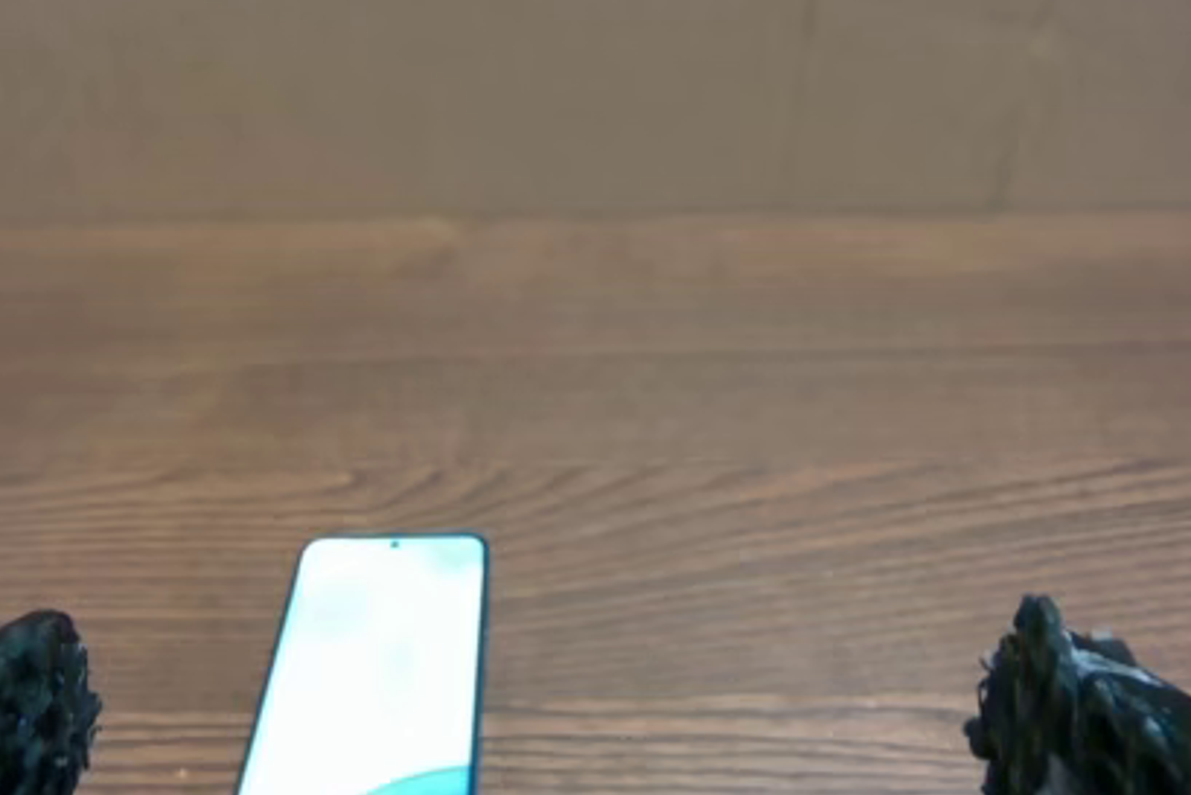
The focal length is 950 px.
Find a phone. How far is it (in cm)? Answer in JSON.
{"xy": [356, 784], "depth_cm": 29.9}
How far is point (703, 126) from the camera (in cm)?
61.7
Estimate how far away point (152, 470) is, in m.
0.434
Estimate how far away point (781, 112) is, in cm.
61.2
